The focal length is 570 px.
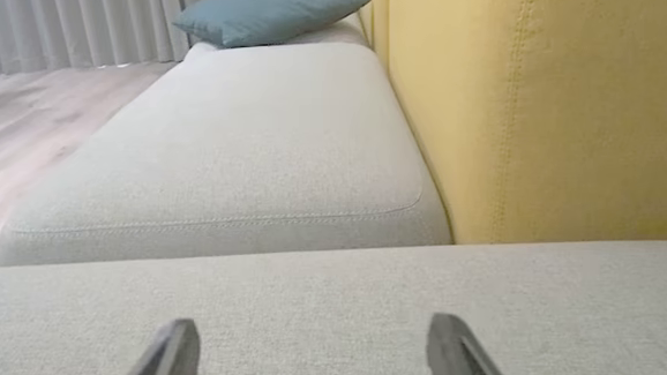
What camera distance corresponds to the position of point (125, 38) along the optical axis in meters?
3.790

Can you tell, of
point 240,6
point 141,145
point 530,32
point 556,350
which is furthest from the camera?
point 240,6

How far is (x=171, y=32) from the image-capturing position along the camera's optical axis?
3.785 meters

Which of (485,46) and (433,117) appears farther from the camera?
(433,117)

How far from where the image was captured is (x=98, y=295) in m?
0.425

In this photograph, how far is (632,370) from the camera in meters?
0.317

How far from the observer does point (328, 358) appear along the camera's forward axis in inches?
12.99

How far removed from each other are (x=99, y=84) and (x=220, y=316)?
10.569 ft

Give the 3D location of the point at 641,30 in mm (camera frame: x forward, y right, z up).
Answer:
(521, 261, 131)

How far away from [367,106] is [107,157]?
0.431m

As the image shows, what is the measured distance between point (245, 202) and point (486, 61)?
29.9 cm

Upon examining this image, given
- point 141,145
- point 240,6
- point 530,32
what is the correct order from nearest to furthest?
point 530,32 < point 141,145 < point 240,6

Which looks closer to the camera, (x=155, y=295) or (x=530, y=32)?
(x=155, y=295)

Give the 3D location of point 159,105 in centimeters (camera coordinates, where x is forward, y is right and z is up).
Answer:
(104.9, -31.4, 14.5)

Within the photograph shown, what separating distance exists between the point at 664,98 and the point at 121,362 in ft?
1.669

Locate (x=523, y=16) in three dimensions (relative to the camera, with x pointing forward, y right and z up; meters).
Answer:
(0.545, 0.168, 0.149)

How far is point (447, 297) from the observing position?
1.297ft

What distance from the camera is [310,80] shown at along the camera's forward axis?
1.175 meters

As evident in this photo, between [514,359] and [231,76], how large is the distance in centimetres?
103.2

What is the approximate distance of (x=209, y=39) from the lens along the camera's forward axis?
180.9 centimetres

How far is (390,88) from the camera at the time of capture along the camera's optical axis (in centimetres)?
121.3

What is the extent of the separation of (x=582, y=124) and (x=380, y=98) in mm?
550
